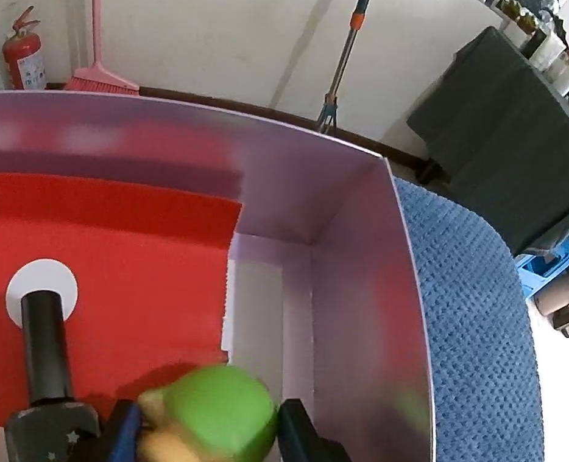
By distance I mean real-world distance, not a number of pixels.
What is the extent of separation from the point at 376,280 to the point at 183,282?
0.250ft

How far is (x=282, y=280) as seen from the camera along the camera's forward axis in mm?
172

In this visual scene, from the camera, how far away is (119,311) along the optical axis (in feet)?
0.435

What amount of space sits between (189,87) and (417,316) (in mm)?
1289

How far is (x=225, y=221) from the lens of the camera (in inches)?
5.97

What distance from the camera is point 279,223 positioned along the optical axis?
170mm

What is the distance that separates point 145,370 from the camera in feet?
0.409

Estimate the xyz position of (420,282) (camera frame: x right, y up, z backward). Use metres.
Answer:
(0.081, -0.027, -0.210)

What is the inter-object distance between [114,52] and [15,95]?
46.70 inches

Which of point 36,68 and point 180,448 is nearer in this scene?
point 180,448

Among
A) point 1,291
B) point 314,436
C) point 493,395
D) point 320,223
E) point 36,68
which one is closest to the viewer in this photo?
point 314,436

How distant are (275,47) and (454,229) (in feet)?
3.478

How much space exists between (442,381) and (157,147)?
0.180 meters

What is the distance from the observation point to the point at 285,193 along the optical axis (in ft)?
0.506

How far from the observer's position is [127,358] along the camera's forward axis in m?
0.124

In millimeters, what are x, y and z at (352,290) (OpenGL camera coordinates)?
(26, -22, -140)

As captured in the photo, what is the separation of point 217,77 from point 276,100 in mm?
224

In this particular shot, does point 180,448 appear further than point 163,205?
No

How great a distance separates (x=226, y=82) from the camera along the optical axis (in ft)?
4.005

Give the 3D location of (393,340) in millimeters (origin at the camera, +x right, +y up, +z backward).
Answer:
(35, -32, -110)

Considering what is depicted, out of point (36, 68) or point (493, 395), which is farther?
point (36, 68)

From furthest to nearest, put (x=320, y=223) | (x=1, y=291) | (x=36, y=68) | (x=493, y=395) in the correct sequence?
(x=36, y=68)
(x=493, y=395)
(x=320, y=223)
(x=1, y=291)

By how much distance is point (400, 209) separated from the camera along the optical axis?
12.3 centimetres
